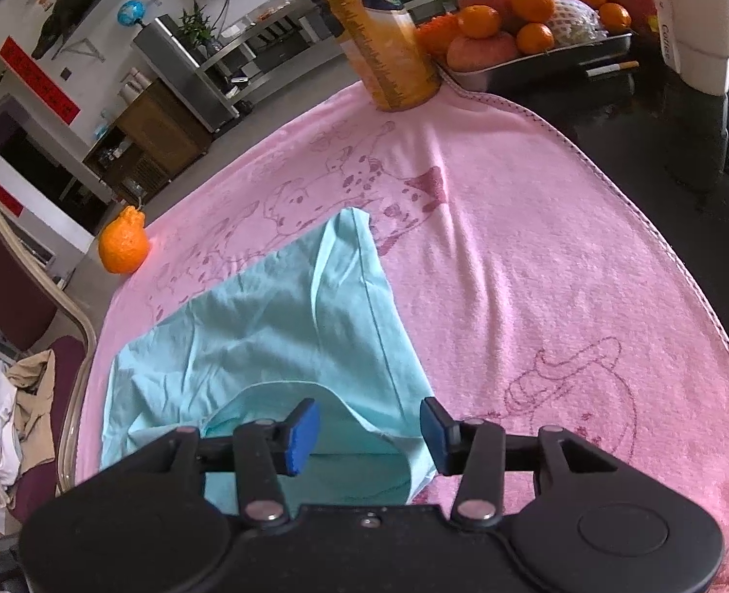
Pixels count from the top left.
- Judge whether point x=501, y=313 lies more than 50 centimetres away from the camera. True or false?
- False
- Taking point x=671, y=370 as the closer one, how much farther is point x=442, y=124?
- ~19.7 centimetres
- Compared with point x=583, y=246, is the yellow bottle at x=389, y=47 closer to the camera? True or false?
- False
- Which has the larger depth value, point x=247, y=560 or point x=672, y=194?
- Point x=672, y=194
- Range to point x=186, y=179?
- ~196.7 centimetres
- Could you work out the distance between point x=442, y=124 and the yellow bottle at x=389, y=47?
- ~10.7 centimetres
- So how far is point x=247, y=560 from point x=671, y=370?
- ~20.0 centimetres
- Can you measure point x=186, y=179 to point x=501, y=313?
- ~224.8 centimetres
